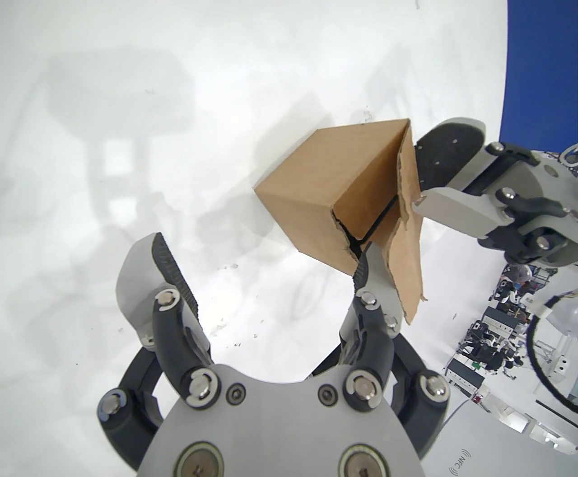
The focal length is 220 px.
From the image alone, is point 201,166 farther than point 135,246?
Yes

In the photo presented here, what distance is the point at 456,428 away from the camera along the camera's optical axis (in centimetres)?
30.0

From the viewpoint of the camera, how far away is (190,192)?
0.15m

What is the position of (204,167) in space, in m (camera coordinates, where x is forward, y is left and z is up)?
(0.147, 0.053, 0.053)

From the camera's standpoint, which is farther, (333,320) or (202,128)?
(333,320)

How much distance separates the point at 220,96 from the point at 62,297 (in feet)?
0.53

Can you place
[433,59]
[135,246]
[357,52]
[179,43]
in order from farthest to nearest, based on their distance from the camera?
1. [433,59]
2. [357,52]
3. [179,43]
4. [135,246]

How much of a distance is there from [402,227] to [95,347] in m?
0.21

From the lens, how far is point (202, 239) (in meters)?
0.16

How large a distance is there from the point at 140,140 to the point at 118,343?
145 mm

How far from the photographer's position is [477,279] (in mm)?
3858

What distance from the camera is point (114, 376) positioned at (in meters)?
0.16

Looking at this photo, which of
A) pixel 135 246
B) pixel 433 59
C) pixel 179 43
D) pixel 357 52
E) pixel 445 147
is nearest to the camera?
pixel 135 246

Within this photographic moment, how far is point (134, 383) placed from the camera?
0.07m

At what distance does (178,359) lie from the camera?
0.06m

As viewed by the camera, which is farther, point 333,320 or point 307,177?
point 333,320

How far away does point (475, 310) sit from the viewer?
4.45 m

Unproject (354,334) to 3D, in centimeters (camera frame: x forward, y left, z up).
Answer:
(7.8, -2.7, -3.3)

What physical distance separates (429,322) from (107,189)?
4.07 meters

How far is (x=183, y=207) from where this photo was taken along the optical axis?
0.15 m

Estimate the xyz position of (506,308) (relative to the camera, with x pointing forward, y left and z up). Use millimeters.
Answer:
(4902, -5522, -1577)

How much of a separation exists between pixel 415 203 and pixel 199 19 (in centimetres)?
17.0

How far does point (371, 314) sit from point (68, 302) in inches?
6.94
